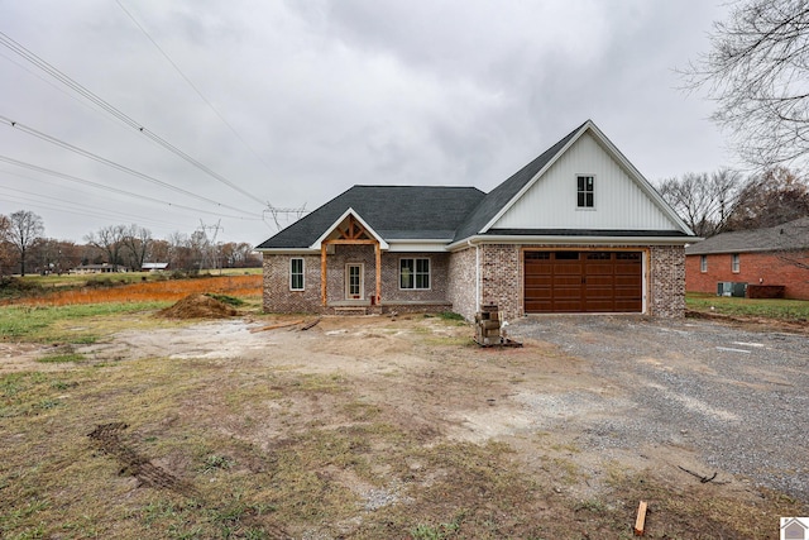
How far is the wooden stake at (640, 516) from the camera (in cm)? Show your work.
Opposite edges: (643, 500), (638, 535)
Real size ≈ 27.0 cm
Apparent size = √((643 − 638)² + (535 − 500)²) = 35 px
Focal length ≈ 370 px
Distance from the camera = focal length × real size ÷ apparent size = 370 × 27.0 ÷ 35 = 285.4 cm
